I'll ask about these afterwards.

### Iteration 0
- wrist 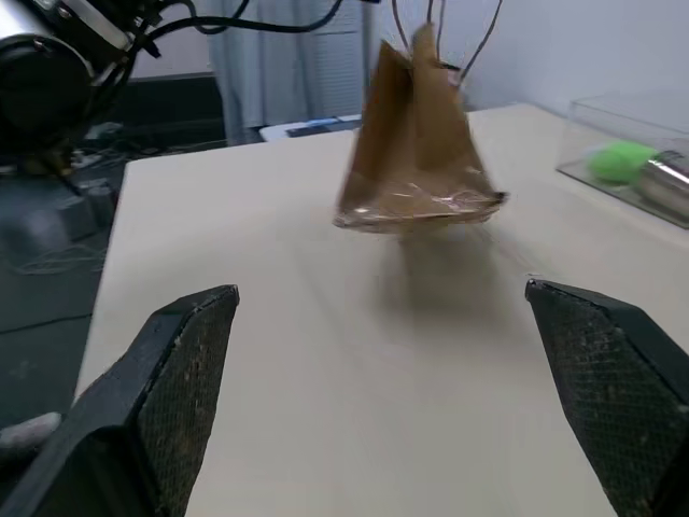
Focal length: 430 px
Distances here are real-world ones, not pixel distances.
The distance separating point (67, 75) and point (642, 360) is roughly 32.7 centimetres.
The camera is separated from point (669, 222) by 45.8 centimetres.

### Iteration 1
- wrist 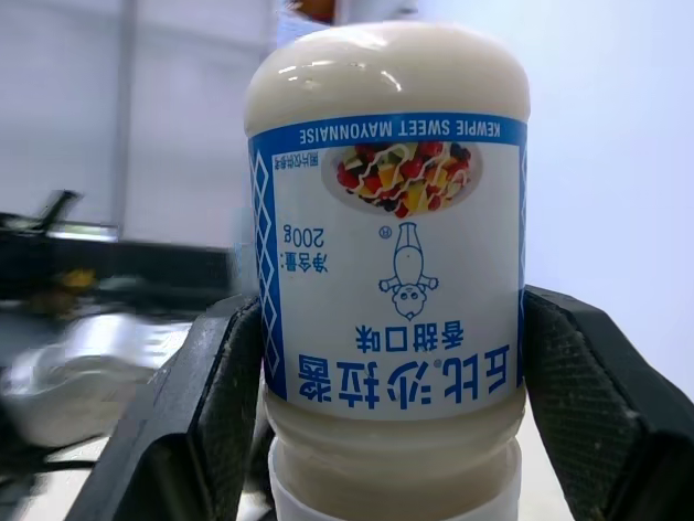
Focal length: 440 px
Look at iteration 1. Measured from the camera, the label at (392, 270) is 7.5 centimetres away.
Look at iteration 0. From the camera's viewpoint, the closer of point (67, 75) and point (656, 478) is point (656, 478).
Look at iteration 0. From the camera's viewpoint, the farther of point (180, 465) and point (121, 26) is point (121, 26).
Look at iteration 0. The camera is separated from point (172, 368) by 6.7 centimetres.
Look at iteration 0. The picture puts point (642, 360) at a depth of 6.5 centimetres.
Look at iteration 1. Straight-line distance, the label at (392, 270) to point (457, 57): 3.8 centimetres.
